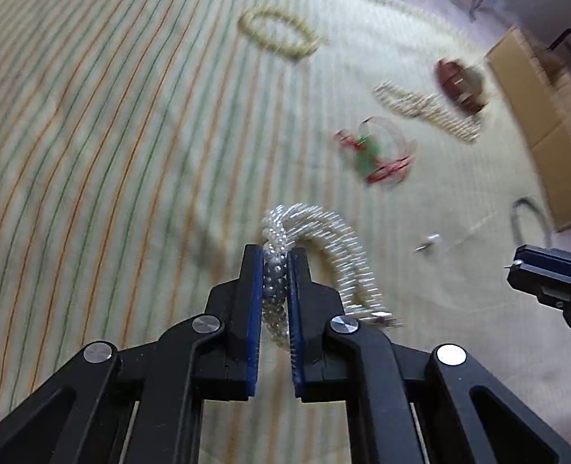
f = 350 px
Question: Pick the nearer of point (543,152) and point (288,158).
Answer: Point (288,158).

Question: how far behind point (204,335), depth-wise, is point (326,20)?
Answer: 185 mm.

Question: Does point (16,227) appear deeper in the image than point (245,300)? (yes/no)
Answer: Yes.

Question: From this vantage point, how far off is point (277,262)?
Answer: 120 mm.

